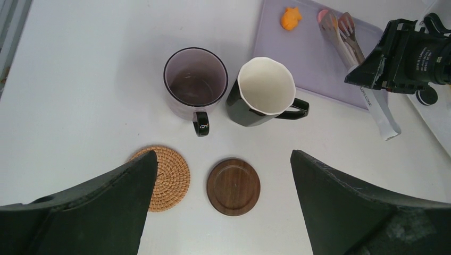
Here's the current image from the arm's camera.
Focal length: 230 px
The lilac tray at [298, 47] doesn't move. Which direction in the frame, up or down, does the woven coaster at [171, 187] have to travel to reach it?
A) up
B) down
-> A)
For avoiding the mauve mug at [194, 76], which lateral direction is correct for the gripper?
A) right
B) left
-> A)
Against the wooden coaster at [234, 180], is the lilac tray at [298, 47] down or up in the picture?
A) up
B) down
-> A)
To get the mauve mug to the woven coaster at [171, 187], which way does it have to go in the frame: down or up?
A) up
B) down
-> B)
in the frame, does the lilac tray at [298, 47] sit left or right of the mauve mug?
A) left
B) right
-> B)
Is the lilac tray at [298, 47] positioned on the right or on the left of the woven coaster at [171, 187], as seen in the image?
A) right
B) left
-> A)
